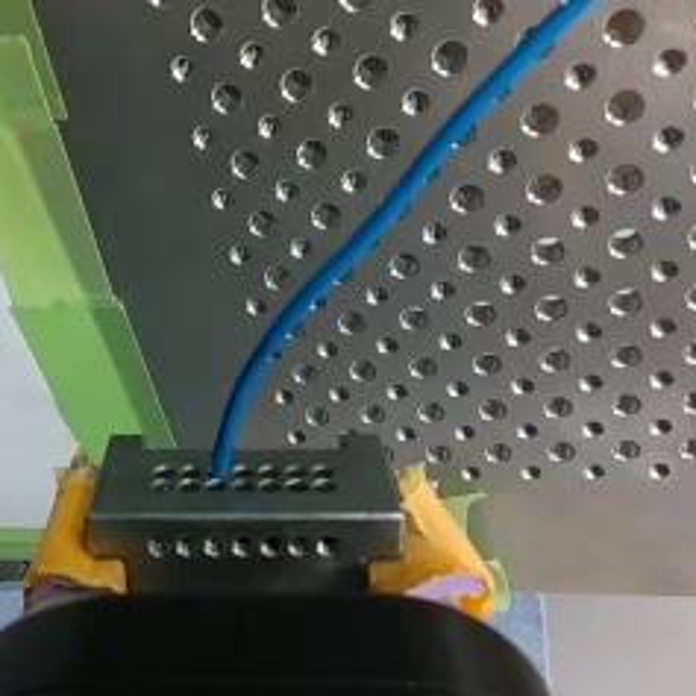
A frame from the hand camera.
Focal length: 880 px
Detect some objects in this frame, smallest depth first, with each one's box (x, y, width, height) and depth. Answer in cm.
green tape: [18, 302, 155, 156]; 33.0 cm
green tape: [443, 493, 68, 121]; 33.2 cm

